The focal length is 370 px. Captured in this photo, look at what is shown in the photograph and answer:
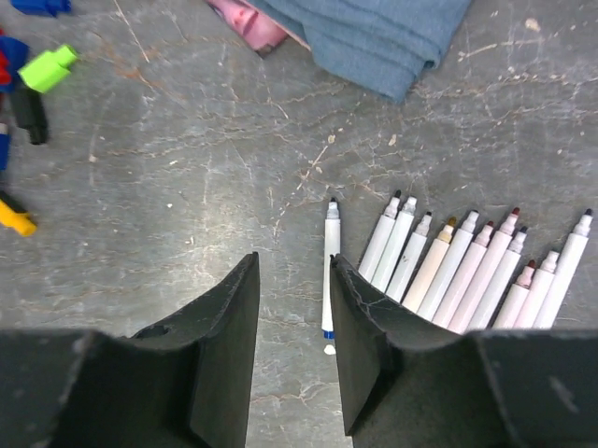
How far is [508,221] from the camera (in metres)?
0.208

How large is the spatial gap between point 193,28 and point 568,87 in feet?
0.737

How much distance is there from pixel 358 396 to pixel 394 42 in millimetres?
173

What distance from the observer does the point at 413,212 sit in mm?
214

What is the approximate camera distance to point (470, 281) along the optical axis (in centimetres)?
21.2

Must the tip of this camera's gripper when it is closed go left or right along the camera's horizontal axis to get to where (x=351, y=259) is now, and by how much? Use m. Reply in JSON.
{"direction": "right", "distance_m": 0.034}

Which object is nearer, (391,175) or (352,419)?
(352,419)

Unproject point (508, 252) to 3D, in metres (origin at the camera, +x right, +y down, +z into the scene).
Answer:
(0.120, 0.016, 0.207)

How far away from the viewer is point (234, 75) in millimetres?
224

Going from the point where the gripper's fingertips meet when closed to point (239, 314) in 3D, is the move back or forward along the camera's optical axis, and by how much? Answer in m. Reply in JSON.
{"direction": "back", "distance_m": 0.058}

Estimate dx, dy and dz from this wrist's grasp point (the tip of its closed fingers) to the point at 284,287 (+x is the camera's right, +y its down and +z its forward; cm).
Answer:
(-0.7, 2.2, 7.8)

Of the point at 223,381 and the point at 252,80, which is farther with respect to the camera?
the point at 252,80

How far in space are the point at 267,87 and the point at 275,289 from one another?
125 mm

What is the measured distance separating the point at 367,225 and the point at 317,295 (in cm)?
5.3

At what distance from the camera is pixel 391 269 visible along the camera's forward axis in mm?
217

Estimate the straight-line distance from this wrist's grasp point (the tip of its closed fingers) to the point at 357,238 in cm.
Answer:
8.2

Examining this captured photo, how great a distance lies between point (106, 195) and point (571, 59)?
291mm

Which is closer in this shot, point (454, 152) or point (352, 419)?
point (352, 419)

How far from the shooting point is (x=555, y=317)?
0.213 metres

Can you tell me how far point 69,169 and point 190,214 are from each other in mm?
87

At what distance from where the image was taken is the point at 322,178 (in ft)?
0.728

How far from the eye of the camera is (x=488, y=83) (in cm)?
21.1

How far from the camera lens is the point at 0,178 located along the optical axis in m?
0.241

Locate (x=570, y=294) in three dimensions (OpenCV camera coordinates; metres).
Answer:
(0.160, 0.041, 0.212)

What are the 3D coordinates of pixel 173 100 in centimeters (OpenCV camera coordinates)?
(-7.9, -7.8, 22.8)
